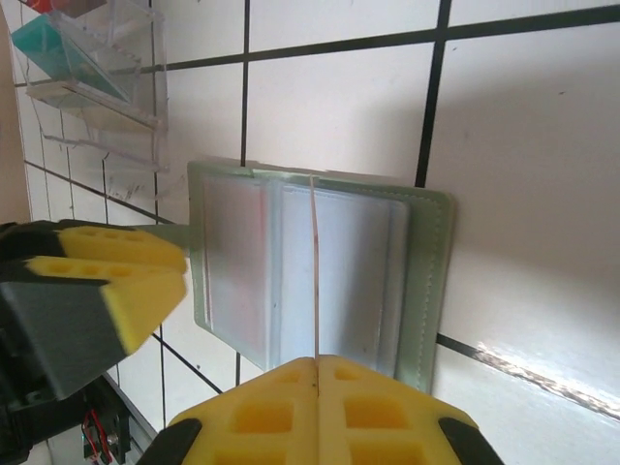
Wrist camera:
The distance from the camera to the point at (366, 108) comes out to 14.2 centimetres.
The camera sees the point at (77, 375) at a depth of 16.1 centimetres.
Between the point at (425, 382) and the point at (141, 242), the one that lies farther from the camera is the point at (141, 242).
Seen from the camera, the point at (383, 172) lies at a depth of 14.1 centimetres.
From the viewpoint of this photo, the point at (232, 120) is 19.8 centimetres away.
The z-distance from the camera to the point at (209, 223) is 22.1 centimetres.
